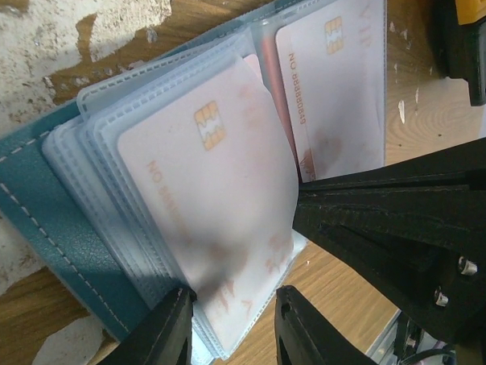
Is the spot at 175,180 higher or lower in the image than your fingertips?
higher

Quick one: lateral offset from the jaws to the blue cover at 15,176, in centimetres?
4.4cm left

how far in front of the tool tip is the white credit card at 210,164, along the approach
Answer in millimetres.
11mm

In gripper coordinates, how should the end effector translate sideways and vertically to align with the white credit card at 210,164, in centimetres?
0.7cm left, 4.1cm up

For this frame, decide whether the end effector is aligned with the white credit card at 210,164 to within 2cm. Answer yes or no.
no

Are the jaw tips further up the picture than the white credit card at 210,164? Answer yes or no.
no

